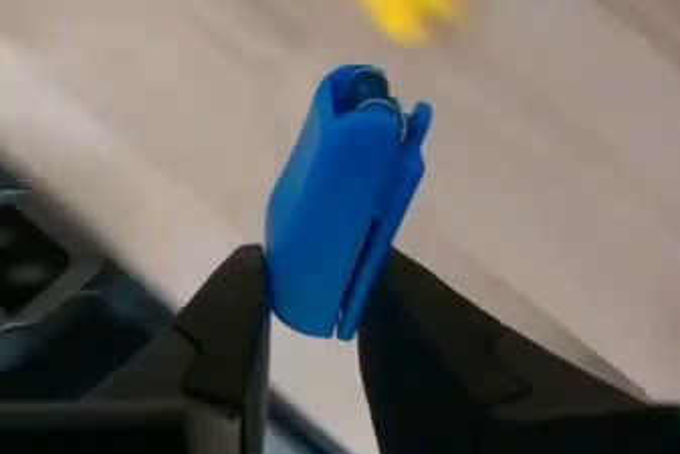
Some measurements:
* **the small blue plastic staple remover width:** 1.9 cm
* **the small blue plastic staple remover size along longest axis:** 3.7 cm
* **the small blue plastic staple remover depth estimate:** 8.7 cm
